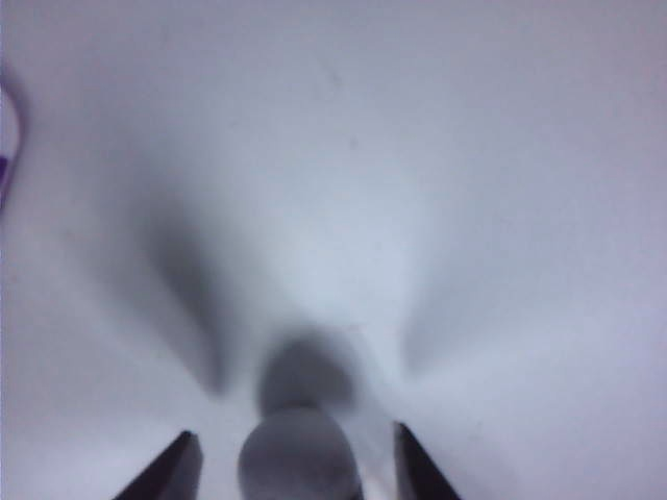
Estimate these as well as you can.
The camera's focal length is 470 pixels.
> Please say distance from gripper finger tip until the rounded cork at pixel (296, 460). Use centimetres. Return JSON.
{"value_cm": 0.4}
